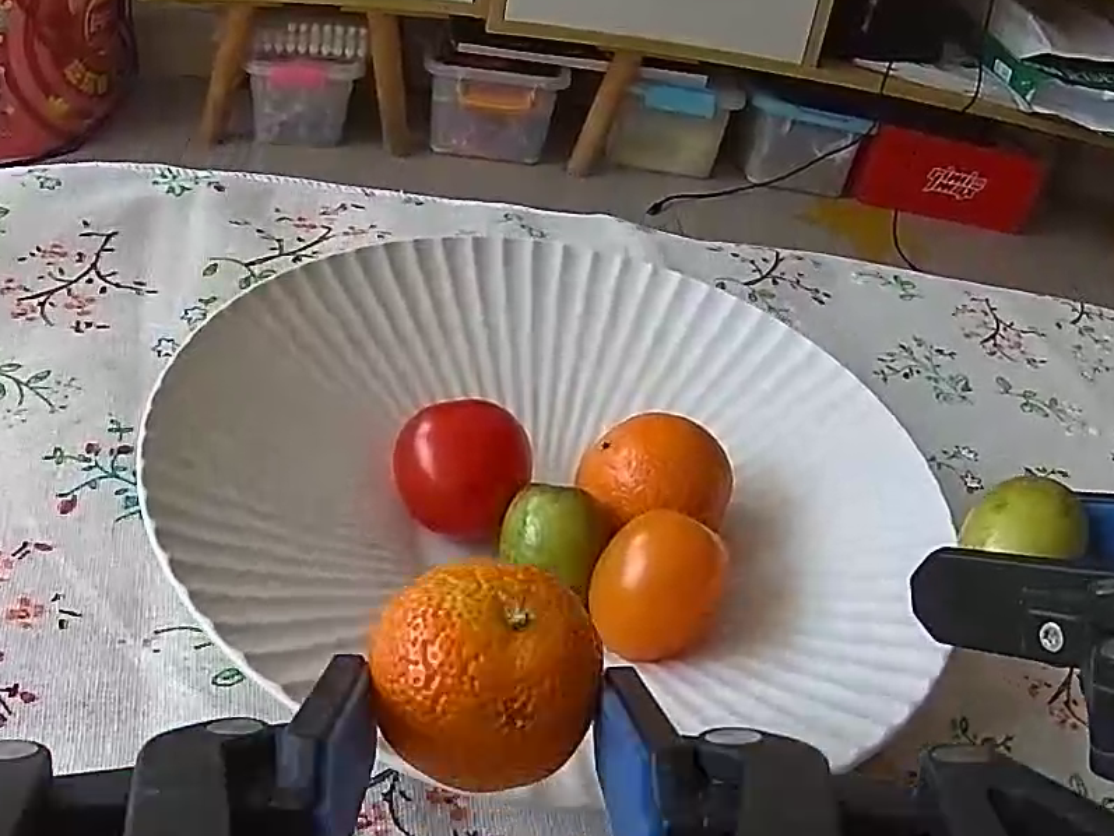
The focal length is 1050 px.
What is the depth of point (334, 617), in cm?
22.8
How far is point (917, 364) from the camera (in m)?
0.41
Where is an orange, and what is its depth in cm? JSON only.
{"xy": [487, 653], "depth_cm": 14.2}
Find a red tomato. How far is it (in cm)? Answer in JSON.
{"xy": [463, 452], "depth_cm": 26.6}
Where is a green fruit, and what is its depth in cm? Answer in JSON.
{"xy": [1030, 515], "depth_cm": 18.1}
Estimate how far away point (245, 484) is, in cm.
25.2
